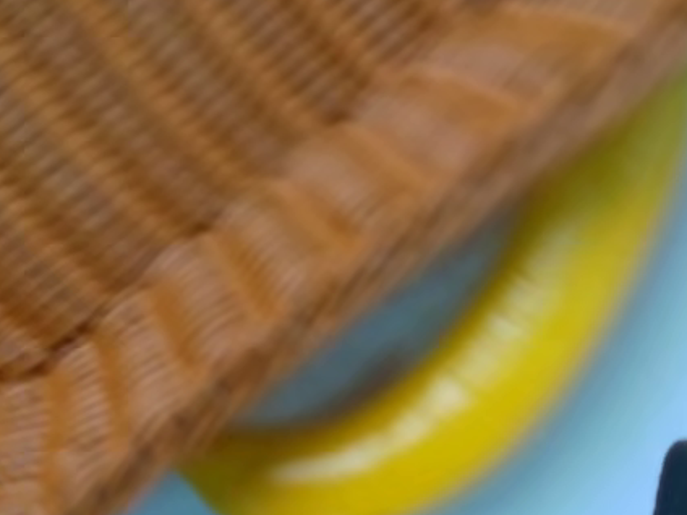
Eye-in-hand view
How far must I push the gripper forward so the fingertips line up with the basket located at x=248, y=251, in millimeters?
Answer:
approx. 121 millimeters
